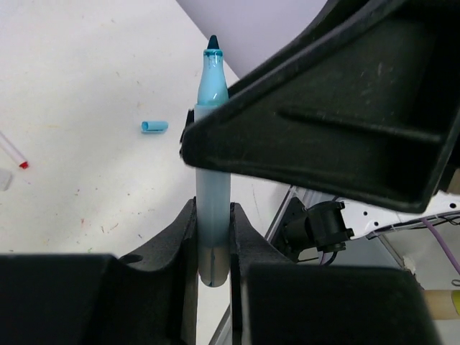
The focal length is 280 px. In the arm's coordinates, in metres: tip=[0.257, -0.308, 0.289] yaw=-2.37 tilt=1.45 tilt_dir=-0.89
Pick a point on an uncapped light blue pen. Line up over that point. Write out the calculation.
Uncapped light blue pen: pixel (213, 180)
Going straight down, the gripper lands at: (217, 207)
Offset right in the picture ≈ -0.027 m
Offset up in the picture ≈ -0.009 m (measured in the arm's xy plane; from this camera angle, the point appears above the landing spot)
Picture right, in the arm's axes = (cos(yaw), sin(yaw)) = (cos(-2.37), sin(-2.37)) = (-0.717, -0.697)
Picture up, in the arm's axes = (-sin(yaw), cos(yaw)) = (0.697, -0.717)
Move = offset right · picture right + offset up · picture up = -0.027 · (-0.717, -0.697) + (-0.009) · (0.697, -0.717) = (0.013, 0.025) m
New position = tip + move = (0.257, -0.308) + (0.013, 0.025) = (0.270, -0.283) m
Length of the move = √(0.013² + 0.025²) = 0.028 m
Lined up before moving (within 0.02 m)? 0.028 ≥ 0.02, so no
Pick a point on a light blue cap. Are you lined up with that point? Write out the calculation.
Light blue cap: pixel (154, 126)
Going straight down, the gripper lands at: (217, 207)
Offset right in the picture ≈ 0.038 m (measured in the arm's xy plane; from this camera angle, the point appears left of the landing spot)
Offset up in the picture ≈ 0.242 m
Picture right, in the arm's axes = (cos(yaw), sin(yaw)) = (cos(-2.37), sin(-2.37)) = (-0.717, -0.697)
Picture up, in the arm's axes = (-sin(yaw), cos(yaw)) = (0.697, -0.717)
Move = offset right · picture right + offset up · picture up = 0.038 · (-0.717, -0.697) + 0.242 · (0.697, -0.717) = (0.141, -0.200) m
New position = tip + move = (0.257, -0.308) + (0.141, -0.200) = (0.398, -0.508) m
Length of the move = √(0.141² + (-0.200)²) = 0.245 m
Lined up (within 0.02 m)? 0.245 ≥ 0.02, so no
